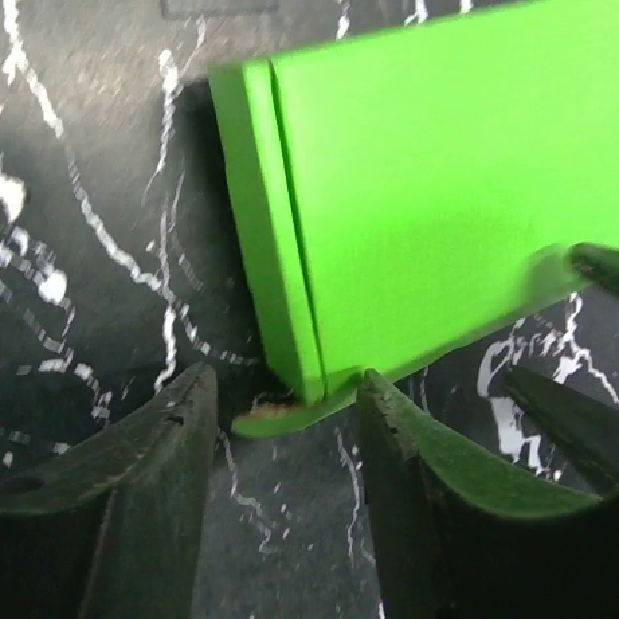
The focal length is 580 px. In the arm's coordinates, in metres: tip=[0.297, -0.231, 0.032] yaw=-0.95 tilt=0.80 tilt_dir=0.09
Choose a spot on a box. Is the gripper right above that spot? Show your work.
Box: at (439, 143)
Where the gripper would land: (283, 371)
Error right in the picture ≈ 0.033 m
Error up in the picture ≈ 0.056 m
Picture right, in the arm's axes = (cos(yaw), sin(yaw)) = (cos(-0.95), sin(-0.95)) = (0.582, -0.813)
Picture up, in the arm's axes = (-sin(yaw), cos(yaw)) = (0.813, 0.582)
Move = error right · picture right + error up · picture up = 0.033 · (0.582, -0.813) + 0.056 · (0.813, 0.582) = (0.065, 0.006) m
New position = tip + move = (0.297, -0.231) + (0.065, 0.006) = (0.362, -0.225) m
Distance to move = √(0.065² + 0.006²) = 0.065 m
Lined up (within 0.02 m)? 0.065 ≥ 0.02, so no
